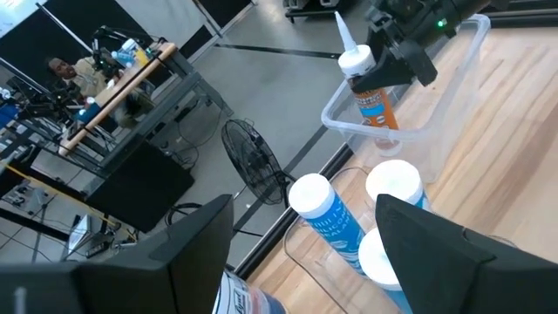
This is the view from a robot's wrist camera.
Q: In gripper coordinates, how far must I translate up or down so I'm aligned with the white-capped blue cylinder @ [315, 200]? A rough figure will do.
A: Shift 0.08 m down.
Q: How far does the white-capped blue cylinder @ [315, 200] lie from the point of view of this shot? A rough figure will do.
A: Its depth is about 0.29 m.
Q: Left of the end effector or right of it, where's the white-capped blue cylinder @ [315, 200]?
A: Looks like right.
